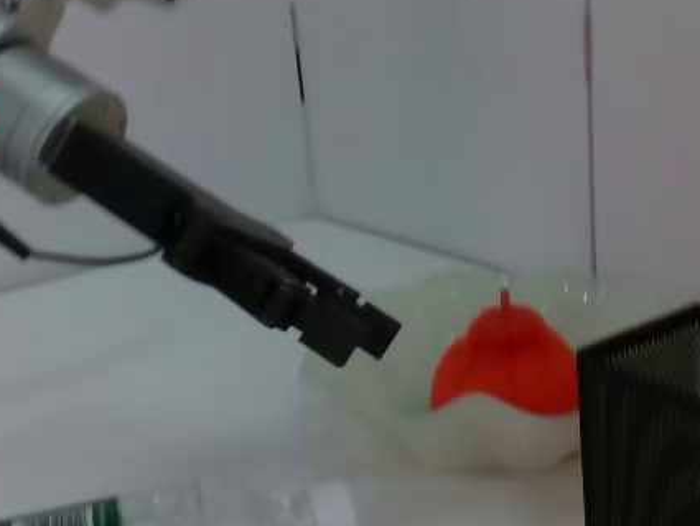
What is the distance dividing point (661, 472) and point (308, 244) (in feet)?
2.076

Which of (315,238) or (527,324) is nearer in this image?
(527,324)

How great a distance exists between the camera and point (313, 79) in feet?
3.330

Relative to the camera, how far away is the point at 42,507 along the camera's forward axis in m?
0.533

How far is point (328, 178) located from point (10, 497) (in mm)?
564

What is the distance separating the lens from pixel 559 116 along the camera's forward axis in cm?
74.0

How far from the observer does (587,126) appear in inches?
28.34

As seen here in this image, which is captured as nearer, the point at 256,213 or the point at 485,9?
the point at 485,9

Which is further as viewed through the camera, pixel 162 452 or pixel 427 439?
pixel 162 452

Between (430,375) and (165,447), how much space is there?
16.6 cm

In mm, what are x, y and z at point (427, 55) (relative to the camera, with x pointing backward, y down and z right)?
(-853, -178, 66)

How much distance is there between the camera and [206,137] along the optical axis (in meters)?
0.997

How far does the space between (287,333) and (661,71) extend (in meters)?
0.320

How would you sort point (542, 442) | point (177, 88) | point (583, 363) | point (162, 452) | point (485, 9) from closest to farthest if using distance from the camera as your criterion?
1. point (583, 363)
2. point (542, 442)
3. point (162, 452)
4. point (485, 9)
5. point (177, 88)

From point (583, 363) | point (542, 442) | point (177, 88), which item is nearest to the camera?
point (583, 363)

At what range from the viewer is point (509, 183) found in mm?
804

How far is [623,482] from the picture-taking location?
38.6cm

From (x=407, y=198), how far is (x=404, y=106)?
87mm

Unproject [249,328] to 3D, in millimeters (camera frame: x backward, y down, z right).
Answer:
(-763, 51, -77)

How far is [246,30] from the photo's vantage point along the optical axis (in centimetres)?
99.3

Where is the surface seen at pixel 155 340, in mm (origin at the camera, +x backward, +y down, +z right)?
(-762, 59, -149)

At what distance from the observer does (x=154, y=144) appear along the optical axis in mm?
971

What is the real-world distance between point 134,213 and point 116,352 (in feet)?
1.116
